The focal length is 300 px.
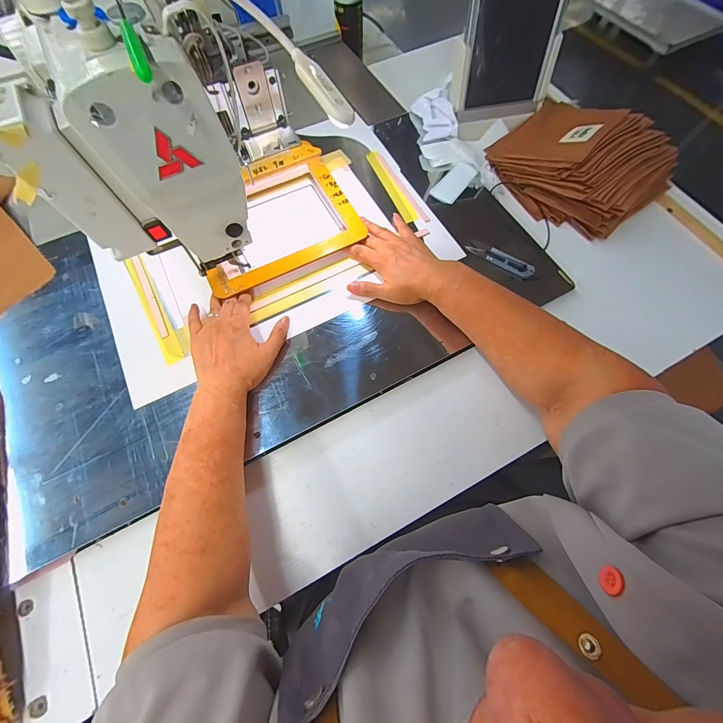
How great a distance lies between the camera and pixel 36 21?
21.3 centimetres

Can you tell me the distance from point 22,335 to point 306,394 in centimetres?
39.7

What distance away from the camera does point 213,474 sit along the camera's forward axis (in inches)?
11.61

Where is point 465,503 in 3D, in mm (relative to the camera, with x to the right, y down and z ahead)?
(147, 201, 430)

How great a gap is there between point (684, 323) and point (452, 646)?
2.300 feet

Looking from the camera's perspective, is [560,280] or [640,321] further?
[640,321]

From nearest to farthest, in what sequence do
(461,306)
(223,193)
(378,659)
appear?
(378,659)
(223,193)
(461,306)

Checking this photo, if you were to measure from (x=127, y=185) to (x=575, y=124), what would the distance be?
651mm

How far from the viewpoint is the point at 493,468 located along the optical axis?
37.3 centimetres

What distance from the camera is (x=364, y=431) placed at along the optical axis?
1.287 feet

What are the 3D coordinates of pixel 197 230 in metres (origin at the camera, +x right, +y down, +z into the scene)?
(-0.174, -0.139, 0.322)

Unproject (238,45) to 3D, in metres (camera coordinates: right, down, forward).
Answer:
(-0.224, -0.575, 0.553)

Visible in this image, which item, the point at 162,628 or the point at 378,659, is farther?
the point at 162,628

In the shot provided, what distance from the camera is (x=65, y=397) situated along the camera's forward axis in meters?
0.386

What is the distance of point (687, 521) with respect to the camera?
0.609 ft

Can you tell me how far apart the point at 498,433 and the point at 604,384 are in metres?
0.144

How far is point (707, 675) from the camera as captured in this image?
138mm

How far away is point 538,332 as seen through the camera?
1.042 feet

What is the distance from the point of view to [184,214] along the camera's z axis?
299 mm

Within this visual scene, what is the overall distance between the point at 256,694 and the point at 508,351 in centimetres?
35.6

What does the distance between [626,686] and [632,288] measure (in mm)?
690

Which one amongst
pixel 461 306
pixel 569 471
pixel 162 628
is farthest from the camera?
pixel 461 306

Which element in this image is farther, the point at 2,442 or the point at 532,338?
the point at 2,442
